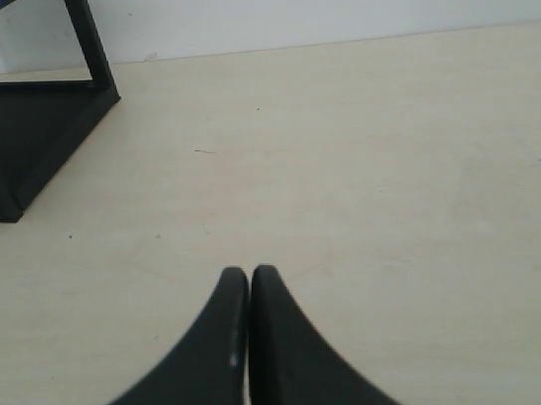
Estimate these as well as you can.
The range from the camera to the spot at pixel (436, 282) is 33.2 cm.
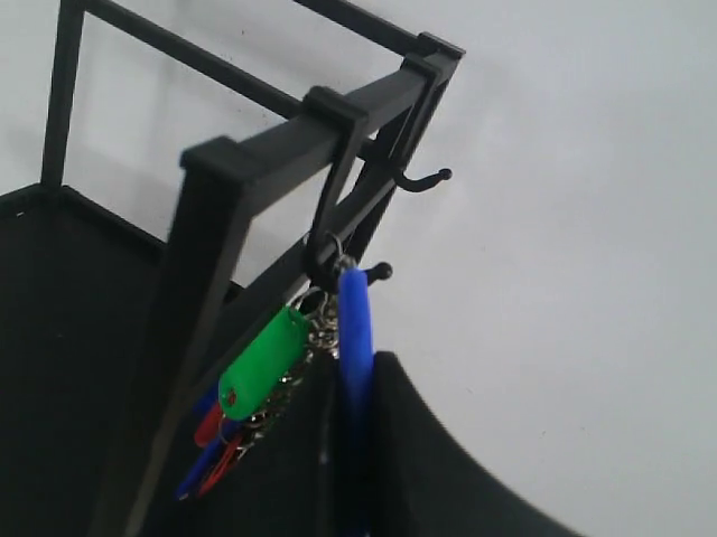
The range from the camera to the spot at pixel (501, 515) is 6.2 cm.
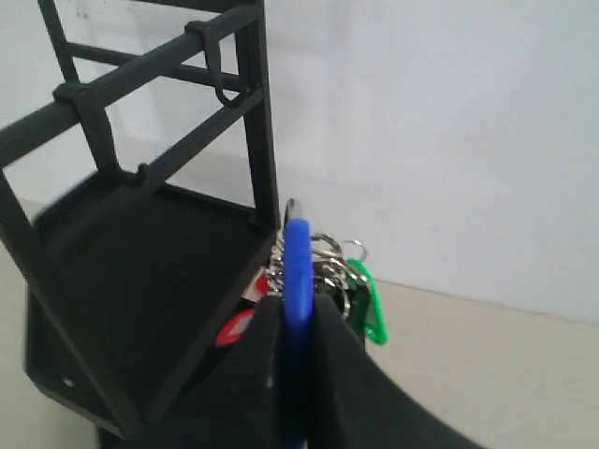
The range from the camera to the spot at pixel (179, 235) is 45.8 cm.
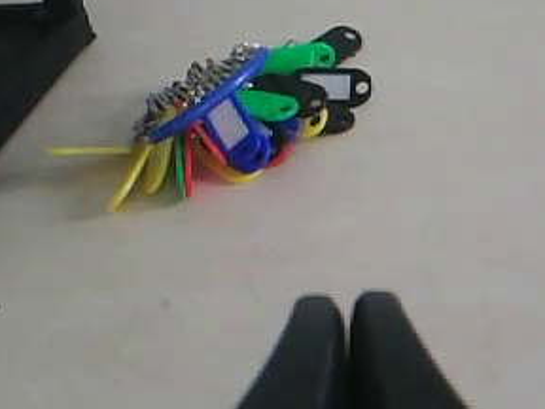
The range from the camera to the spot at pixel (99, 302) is 42.1 cm.
